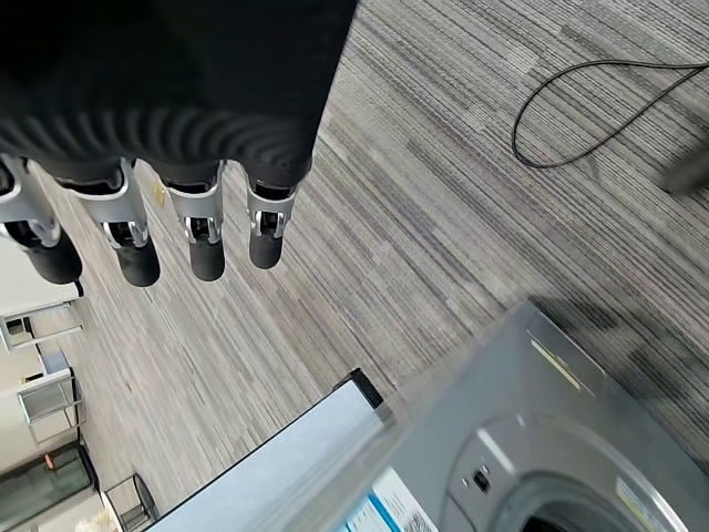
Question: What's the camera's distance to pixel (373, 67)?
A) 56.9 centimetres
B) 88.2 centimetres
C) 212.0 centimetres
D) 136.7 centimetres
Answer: B

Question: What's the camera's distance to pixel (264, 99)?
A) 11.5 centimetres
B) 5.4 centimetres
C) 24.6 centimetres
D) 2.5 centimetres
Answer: B

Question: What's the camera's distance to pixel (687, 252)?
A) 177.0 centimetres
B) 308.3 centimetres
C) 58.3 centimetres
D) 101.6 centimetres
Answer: C

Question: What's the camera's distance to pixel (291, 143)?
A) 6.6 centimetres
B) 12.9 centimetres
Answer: A

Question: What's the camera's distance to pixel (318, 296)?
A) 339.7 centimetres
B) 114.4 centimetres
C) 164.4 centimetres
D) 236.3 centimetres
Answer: B

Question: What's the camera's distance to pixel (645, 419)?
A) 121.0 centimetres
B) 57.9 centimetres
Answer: B

